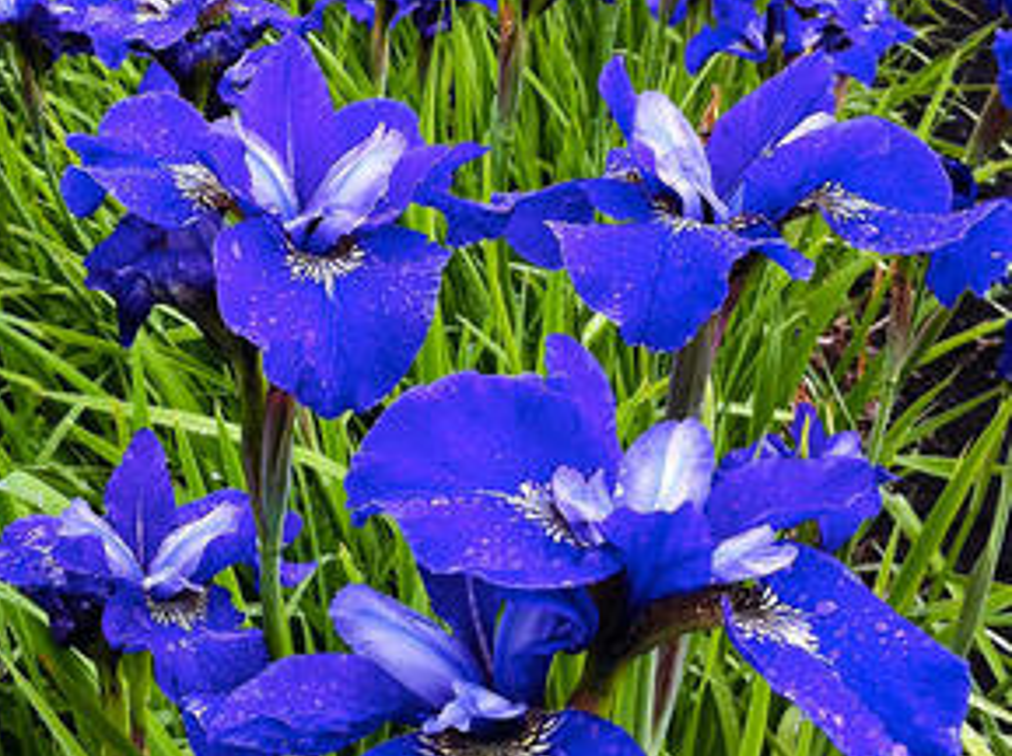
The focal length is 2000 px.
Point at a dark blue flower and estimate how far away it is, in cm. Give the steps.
Pixel: (670, 544)
Endpoints: (390, 411), (964, 691)
Size in the image = √((964 - 390)² + (691 - 411)²) = 639 px
Physical size ≈ 9.6 cm
Depth = focal length × physical size / size in the image = 2000 × 9.6 / 639 = 30.0 cm
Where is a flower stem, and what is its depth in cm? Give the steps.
Pixel: (267, 488)
Endpoints: (253, 351), (278, 659)
Size in the image = √((278 - 253)² + (659 - 351)²) = 309 px
Physical size ≈ 6.3 cm
Depth = focal length × physical size / size in the image = 2000 × 6.3 / 309 = 40.8 cm
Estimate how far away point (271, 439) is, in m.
0.409
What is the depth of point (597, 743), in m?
0.291
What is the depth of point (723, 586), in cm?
30.0
